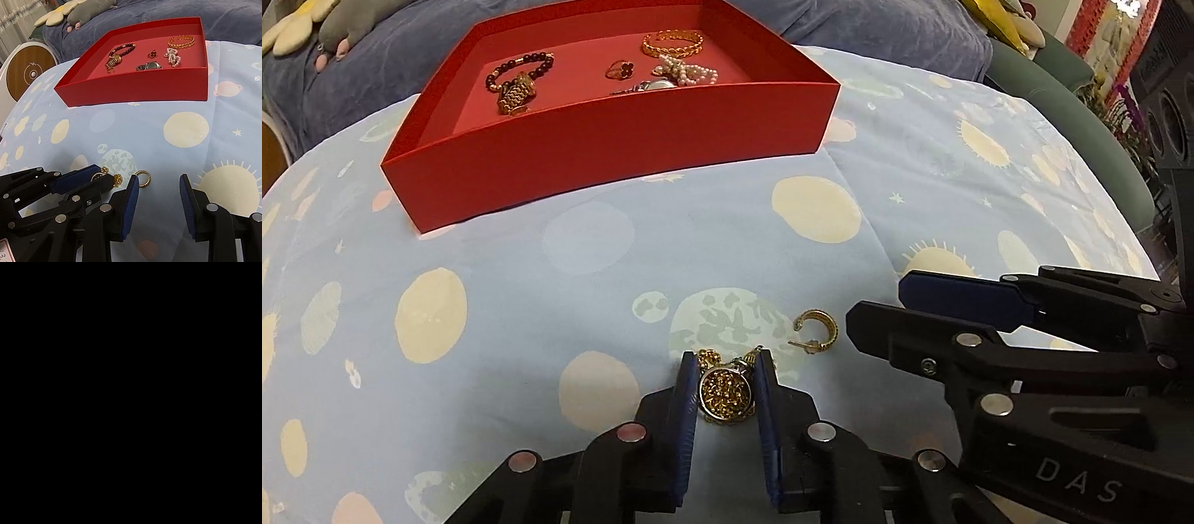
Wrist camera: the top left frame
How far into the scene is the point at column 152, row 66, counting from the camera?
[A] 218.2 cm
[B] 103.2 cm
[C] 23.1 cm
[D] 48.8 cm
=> C
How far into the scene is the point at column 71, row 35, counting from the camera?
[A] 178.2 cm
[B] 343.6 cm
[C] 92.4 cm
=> C
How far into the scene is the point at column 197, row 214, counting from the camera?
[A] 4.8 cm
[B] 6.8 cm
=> B
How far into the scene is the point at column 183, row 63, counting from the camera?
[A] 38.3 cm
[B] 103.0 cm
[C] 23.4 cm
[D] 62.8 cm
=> C
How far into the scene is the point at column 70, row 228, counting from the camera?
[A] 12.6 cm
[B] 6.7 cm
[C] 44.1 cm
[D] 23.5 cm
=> B
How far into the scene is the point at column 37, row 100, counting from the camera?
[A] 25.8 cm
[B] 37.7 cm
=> B
